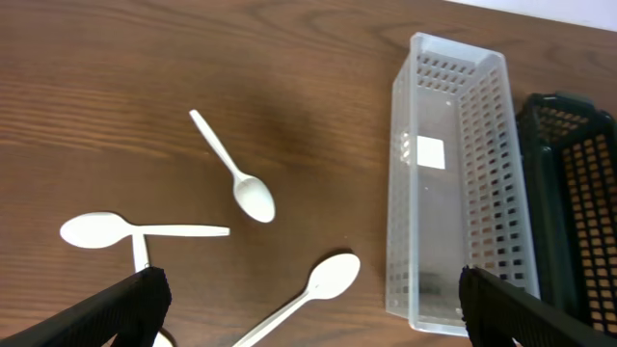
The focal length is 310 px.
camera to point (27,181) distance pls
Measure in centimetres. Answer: 33.0
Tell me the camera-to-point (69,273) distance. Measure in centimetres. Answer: 30.7
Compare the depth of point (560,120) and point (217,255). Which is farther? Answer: point (560,120)
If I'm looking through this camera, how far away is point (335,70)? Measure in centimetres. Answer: 45.9
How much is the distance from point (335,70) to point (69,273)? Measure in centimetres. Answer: 40.2
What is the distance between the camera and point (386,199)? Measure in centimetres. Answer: 40.0
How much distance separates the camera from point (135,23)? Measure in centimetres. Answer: 42.5
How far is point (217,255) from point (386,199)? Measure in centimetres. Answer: 21.4
